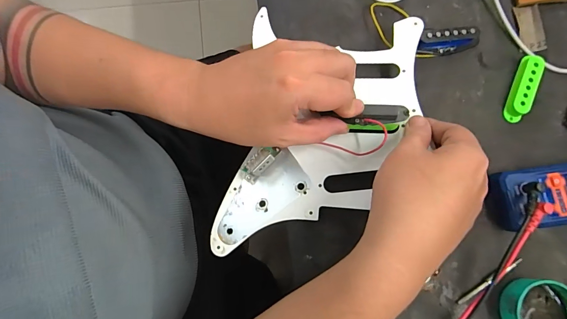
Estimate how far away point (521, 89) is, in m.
0.332
